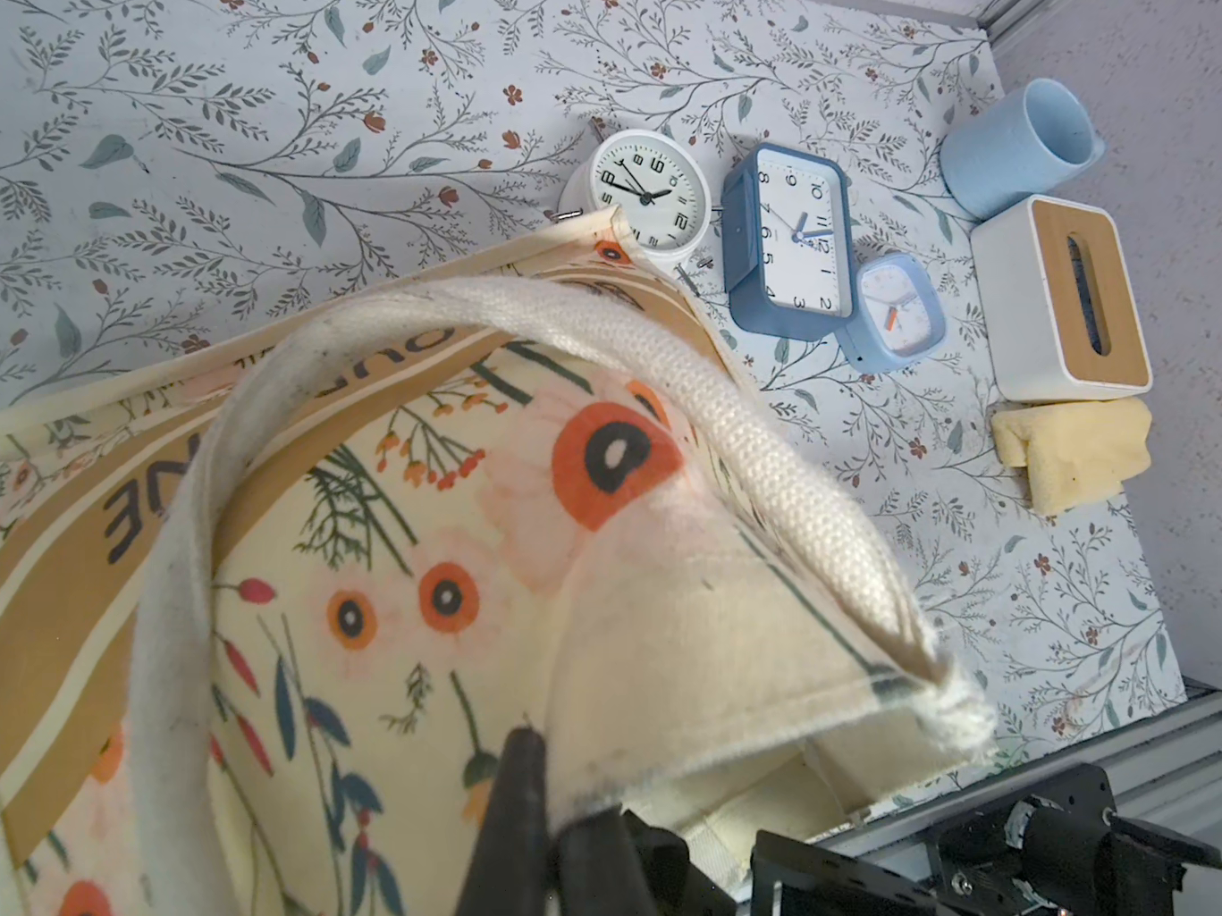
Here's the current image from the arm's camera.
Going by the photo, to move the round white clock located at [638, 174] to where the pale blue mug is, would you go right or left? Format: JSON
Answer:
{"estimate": "right"}
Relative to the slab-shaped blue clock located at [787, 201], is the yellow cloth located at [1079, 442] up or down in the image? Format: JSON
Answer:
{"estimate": "down"}
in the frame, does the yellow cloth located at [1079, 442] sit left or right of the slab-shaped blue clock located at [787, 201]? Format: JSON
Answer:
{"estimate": "right"}
